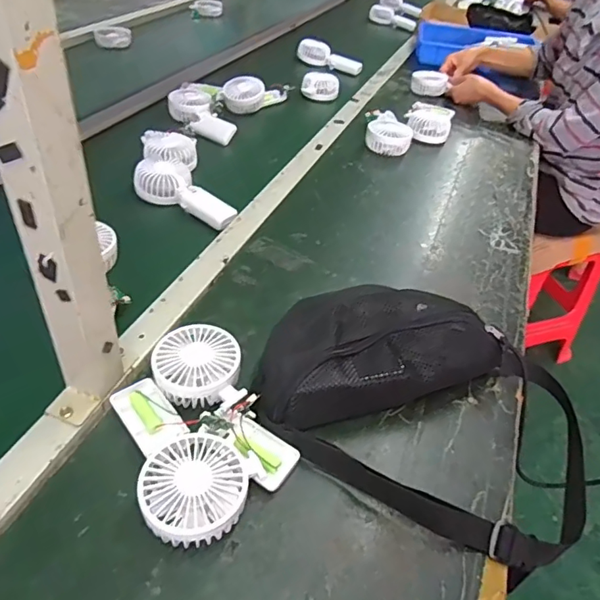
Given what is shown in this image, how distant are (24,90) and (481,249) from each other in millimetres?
651

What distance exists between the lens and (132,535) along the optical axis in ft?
1.36

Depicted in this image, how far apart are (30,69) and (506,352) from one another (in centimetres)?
50.7

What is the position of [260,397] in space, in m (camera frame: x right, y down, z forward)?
(-0.039, 0.098, 0.500)

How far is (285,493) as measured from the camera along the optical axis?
1.486 feet

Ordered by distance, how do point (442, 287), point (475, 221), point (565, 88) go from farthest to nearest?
point (565, 88), point (475, 221), point (442, 287)

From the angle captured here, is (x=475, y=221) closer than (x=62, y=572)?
No

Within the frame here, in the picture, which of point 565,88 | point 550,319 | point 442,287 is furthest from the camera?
point 550,319

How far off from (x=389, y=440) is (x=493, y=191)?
593 mm

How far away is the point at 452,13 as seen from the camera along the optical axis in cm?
187.0

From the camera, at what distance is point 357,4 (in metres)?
1.85

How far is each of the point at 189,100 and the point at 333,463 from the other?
808mm

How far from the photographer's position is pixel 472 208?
85.6 cm

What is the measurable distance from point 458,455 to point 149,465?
0.30 metres

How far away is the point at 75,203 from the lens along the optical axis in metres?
0.37

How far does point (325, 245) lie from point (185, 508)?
439 millimetres

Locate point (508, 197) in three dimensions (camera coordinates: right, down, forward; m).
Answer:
(0.378, -0.187, 0.908)

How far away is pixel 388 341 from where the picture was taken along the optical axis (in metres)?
0.52

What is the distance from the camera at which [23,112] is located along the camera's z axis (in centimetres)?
30.9

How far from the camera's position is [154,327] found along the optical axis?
1.906 ft

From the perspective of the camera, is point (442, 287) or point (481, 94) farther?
point (481, 94)

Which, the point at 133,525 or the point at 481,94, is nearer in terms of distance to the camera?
the point at 133,525

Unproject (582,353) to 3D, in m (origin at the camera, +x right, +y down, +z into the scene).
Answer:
(0.898, 0.170, 1.589)
